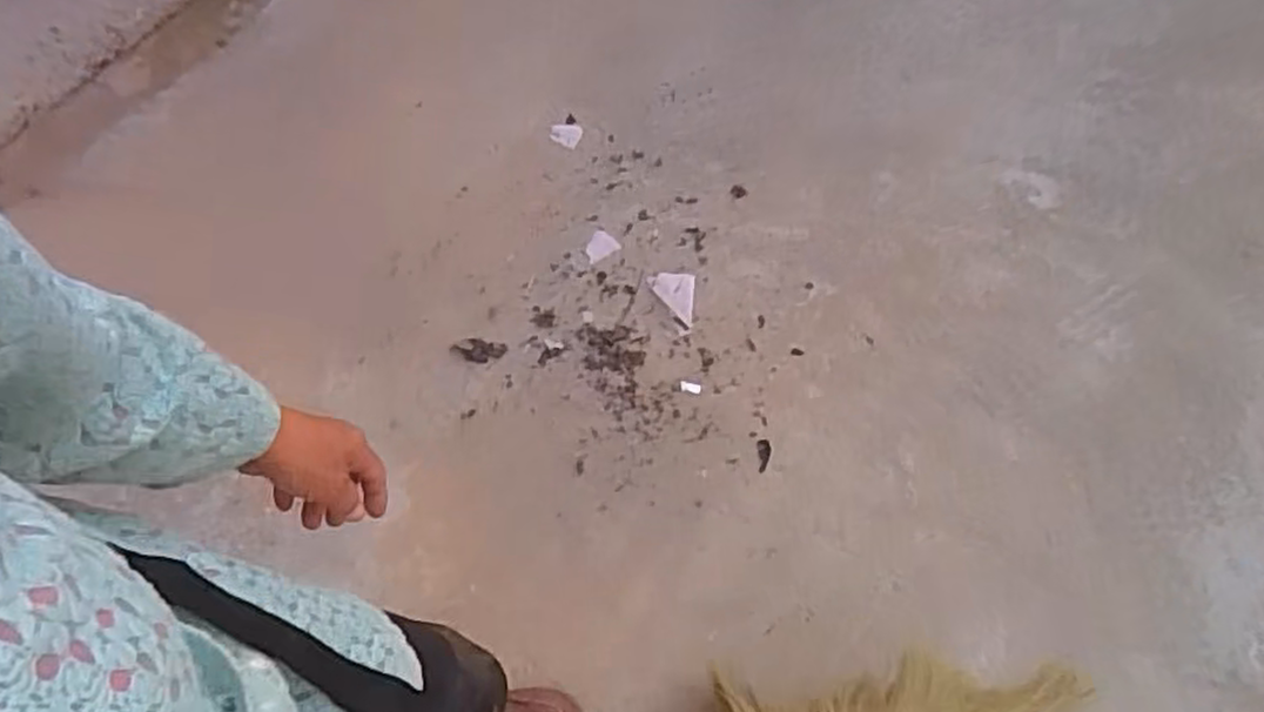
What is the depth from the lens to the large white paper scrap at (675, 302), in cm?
135.4
